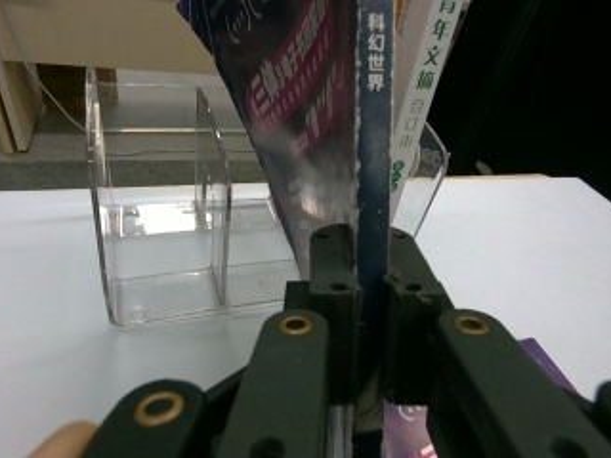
The camera is separated from the spot at <44, 119> by 1.70 m.
From the look of it, the spot at <121, 279> is 0.34 m from the camera.
Between the spot at <426, 41> and the spot at <121, 279>, the distance is 0.29 m.
Subtracting the depth of the spot at <426, 41> from that of the spot at <62, 46> gives 1.15 m.
From the viewpoint of this photo, the spot at <37, 60> is 1.34 m away.
